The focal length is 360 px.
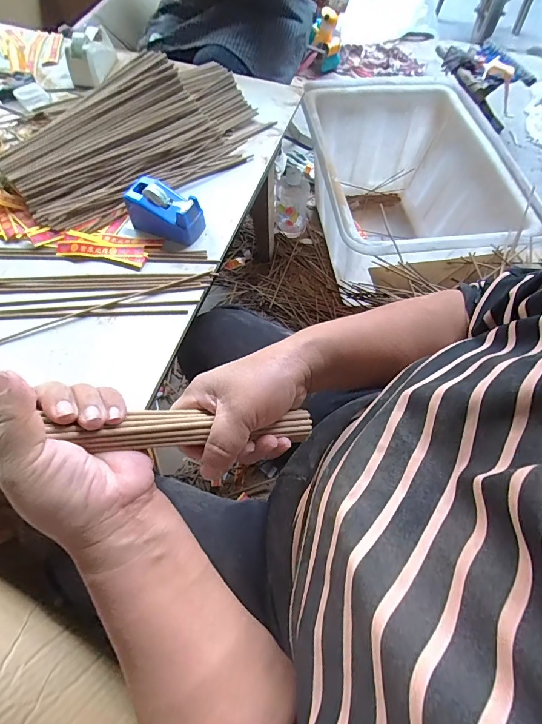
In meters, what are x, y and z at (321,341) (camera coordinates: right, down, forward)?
(0.039, -0.017, 0.274)

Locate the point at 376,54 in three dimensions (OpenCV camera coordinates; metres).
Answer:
(0.450, -1.305, 1.453)

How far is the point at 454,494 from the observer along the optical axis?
184 mm

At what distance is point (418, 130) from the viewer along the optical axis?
0.964 metres

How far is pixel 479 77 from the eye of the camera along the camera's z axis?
3.688 feet

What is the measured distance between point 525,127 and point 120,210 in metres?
1.531

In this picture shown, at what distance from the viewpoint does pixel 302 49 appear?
89.4cm

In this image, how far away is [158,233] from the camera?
496 millimetres

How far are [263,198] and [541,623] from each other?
0.831 m

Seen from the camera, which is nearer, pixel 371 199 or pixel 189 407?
pixel 189 407

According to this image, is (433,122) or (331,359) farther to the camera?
(433,122)

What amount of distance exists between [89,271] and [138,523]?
36.8 cm

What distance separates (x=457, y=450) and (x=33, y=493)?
0.724ft

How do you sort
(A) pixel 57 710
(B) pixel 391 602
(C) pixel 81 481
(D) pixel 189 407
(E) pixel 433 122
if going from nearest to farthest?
(B) pixel 391 602, (C) pixel 81 481, (D) pixel 189 407, (A) pixel 57 710, (E) pixel 433 122

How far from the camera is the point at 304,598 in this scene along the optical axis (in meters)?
0.202

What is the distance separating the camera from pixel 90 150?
20.72 inches

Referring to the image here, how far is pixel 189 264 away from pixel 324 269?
604 millimetres

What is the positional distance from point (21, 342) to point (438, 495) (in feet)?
1.515

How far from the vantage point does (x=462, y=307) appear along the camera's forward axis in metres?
0.304

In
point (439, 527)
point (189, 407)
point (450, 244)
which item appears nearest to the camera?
point (439, 527)

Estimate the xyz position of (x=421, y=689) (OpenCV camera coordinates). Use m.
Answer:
(0.051, 0.110, 0.130)

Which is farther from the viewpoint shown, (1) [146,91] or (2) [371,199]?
(2) [371,199]

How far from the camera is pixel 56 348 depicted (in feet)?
1.419
